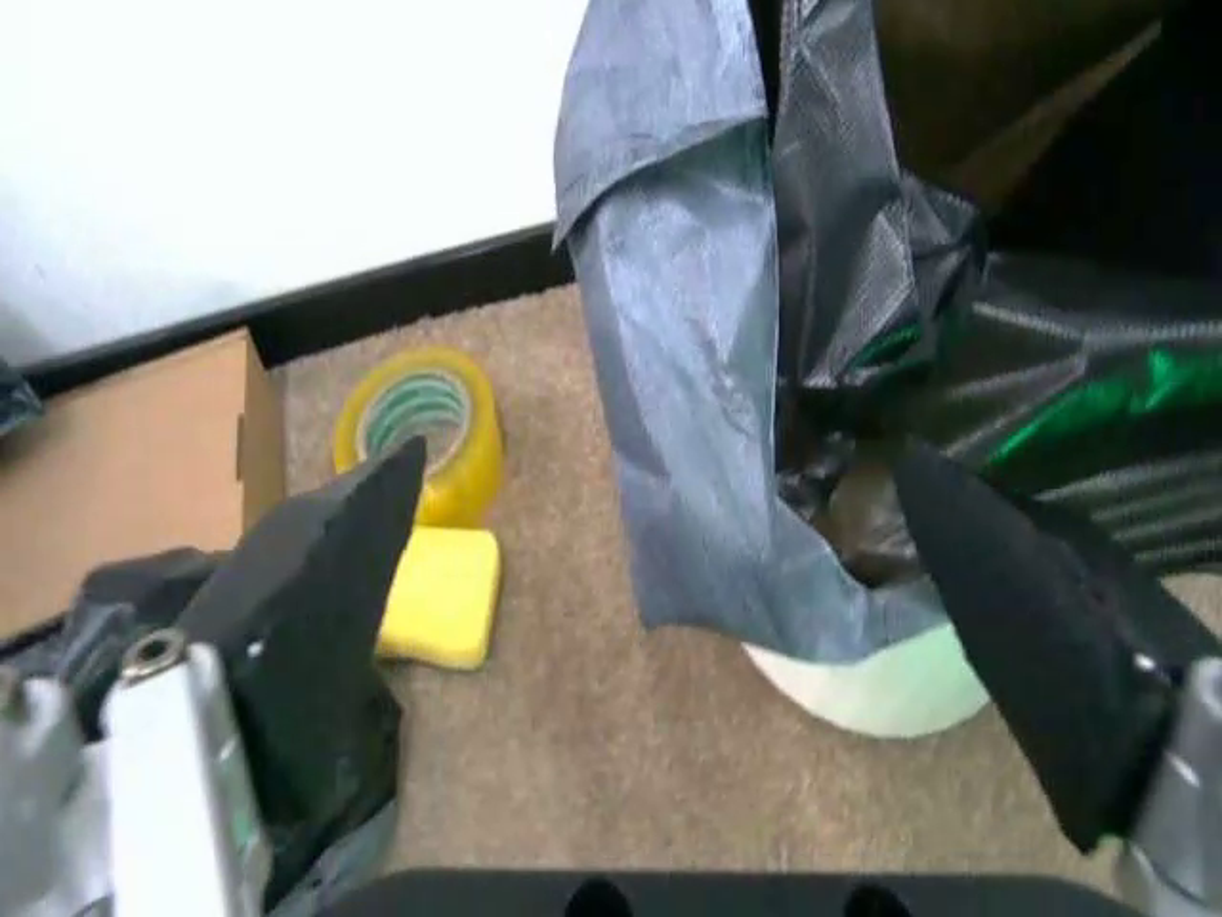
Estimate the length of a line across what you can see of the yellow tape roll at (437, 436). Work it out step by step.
Actual span ~ 12.7 cm
Opposite edges: (353, 392), (500, 469)
Apparent span = sqrt((500 - 353)**2 + (469 - 392)**2) = 166 px
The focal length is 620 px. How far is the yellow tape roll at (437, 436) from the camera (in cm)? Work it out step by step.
Distance from the camera = focal length * actual span / apparent span = 620 * 12.7 / 166 = 47.4 cm
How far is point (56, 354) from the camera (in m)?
0.521
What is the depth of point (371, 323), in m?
0.567
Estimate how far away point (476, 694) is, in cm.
41.3
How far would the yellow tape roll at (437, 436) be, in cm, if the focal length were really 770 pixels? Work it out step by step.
Distance from the camera = focal length * actual span / apparent span = 770 * 12.7 / 166 = 58.9 cm
